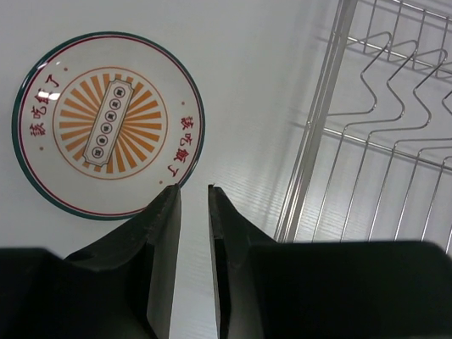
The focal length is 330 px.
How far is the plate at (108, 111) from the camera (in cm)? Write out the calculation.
True size: about 20.0 cm
Edge pixels: (25, 174), (188, 72)
Size in pixels = sqrt((188 - 25)^2 + (174 - 72)^2) = 192 px
Depth = focal length * true size / size in pixels = 330 * 20.0 / 192 = 34.4 cm
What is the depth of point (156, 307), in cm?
10.7
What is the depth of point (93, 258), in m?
0.073
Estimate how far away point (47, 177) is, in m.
0.342
